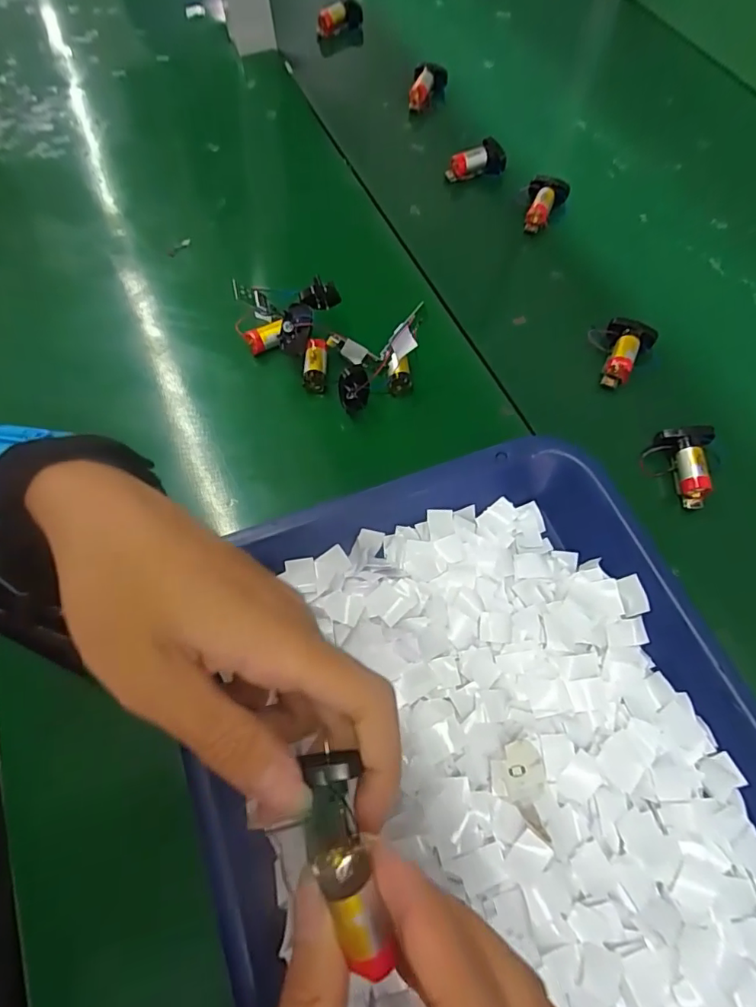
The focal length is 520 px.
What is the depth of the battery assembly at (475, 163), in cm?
44.9
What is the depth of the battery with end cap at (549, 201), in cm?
42.9
